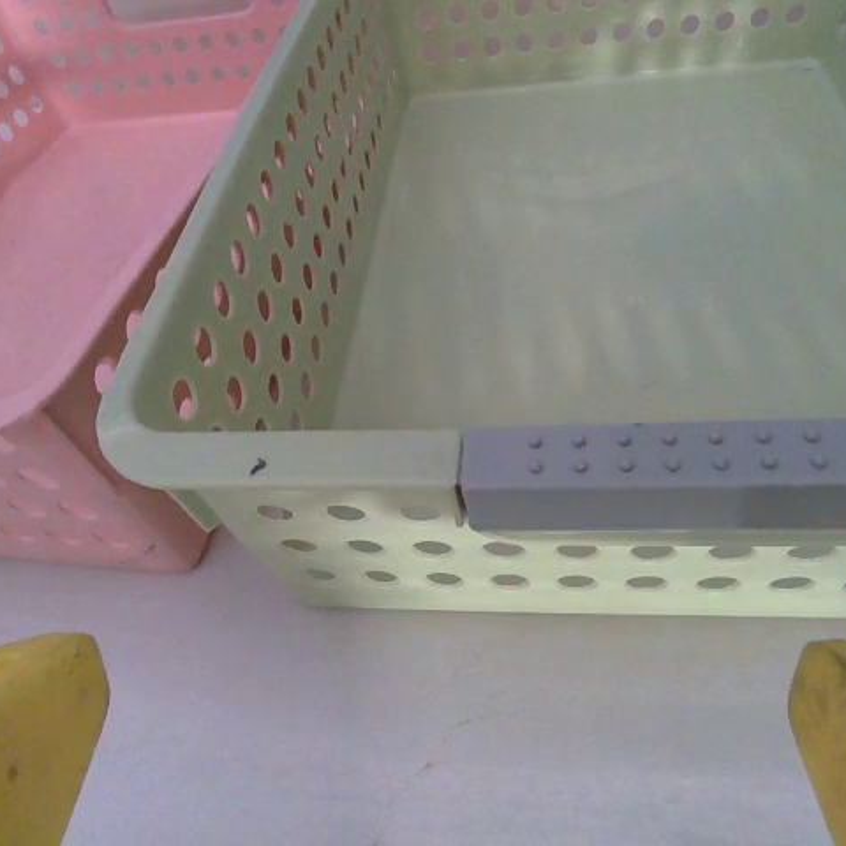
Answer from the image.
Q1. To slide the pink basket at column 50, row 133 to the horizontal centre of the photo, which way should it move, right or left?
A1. right

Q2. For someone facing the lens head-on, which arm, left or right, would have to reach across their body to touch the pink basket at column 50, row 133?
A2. left

